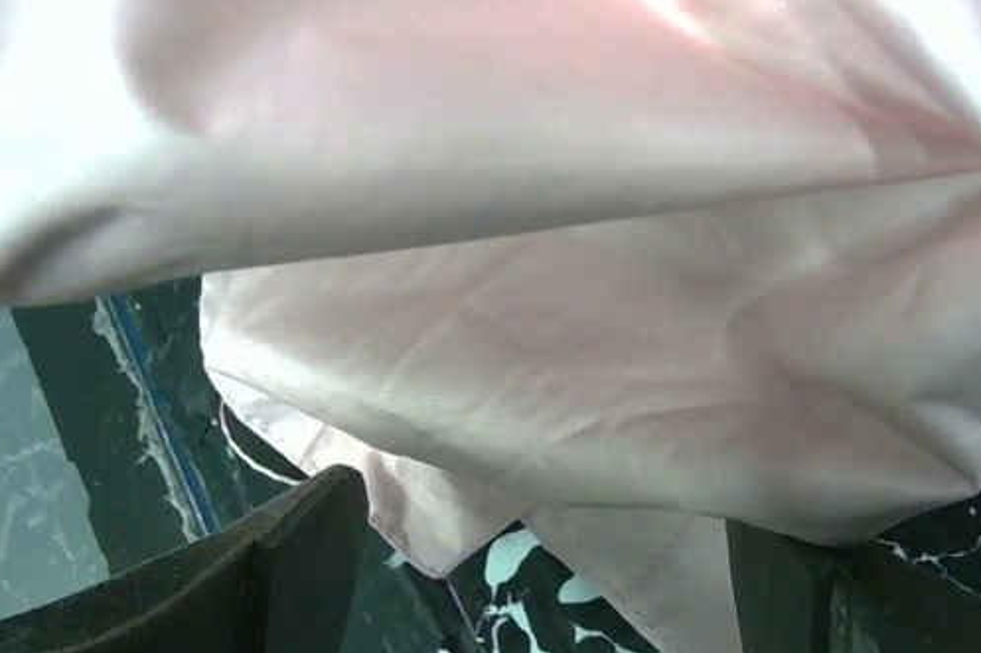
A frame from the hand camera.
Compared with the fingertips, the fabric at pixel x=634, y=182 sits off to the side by 11 mm right.
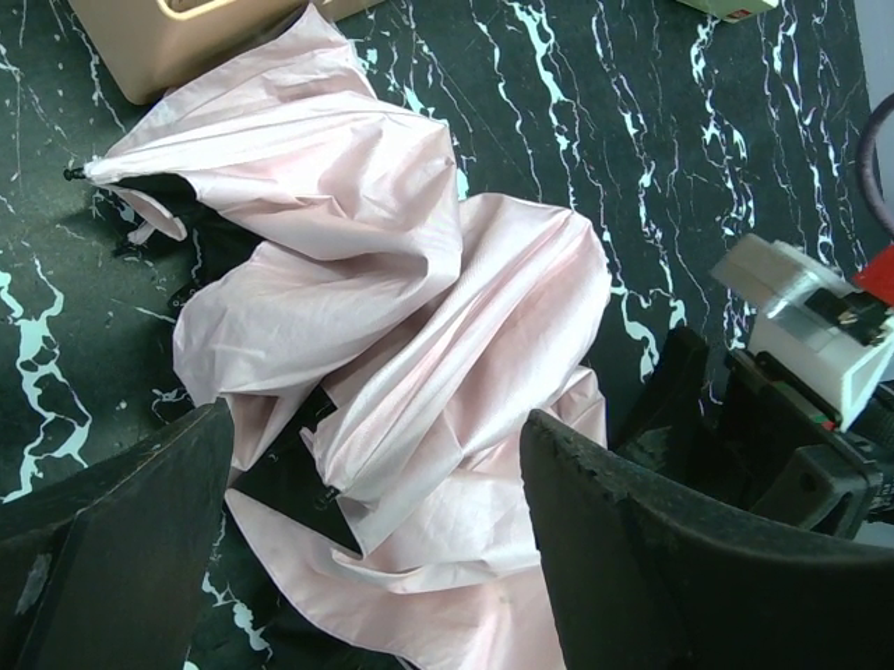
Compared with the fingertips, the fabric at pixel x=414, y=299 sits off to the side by 12 mm right.
